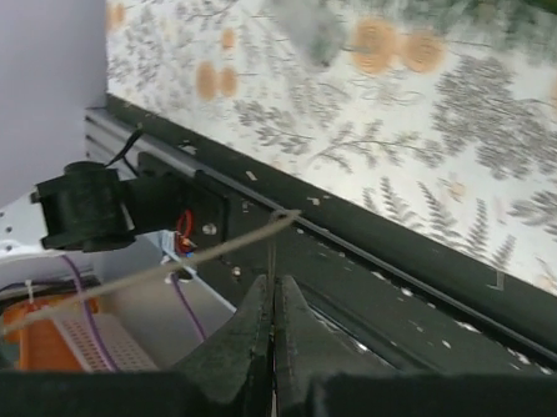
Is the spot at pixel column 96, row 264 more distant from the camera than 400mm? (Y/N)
Y

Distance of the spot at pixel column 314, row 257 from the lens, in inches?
around 16.4in

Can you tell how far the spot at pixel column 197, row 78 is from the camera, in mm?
around 515mm

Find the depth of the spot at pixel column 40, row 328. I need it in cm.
around 71.0cm

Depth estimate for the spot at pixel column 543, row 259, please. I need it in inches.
around 10.6in

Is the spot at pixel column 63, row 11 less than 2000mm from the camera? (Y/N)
Y

